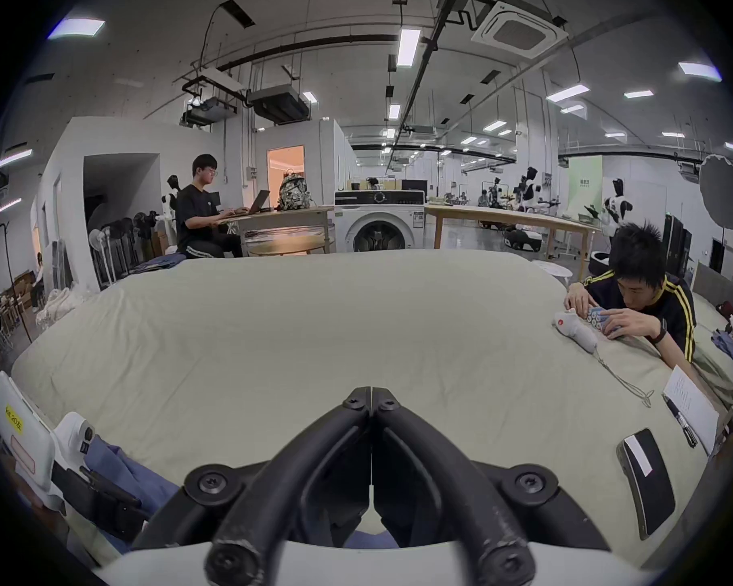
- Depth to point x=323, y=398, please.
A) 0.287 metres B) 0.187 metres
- A) 0.287 metres
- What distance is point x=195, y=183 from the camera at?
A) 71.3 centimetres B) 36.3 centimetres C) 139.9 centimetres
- C) 139.9 centimetres
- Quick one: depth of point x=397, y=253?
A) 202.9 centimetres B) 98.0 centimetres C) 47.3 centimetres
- B) 98.0 centimetres
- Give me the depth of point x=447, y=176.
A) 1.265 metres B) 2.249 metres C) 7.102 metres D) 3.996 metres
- C) 7.102 metres
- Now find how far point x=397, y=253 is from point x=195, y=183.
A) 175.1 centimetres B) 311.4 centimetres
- A) 175.1 centimetres
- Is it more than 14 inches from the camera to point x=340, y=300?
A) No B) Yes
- B) Yes
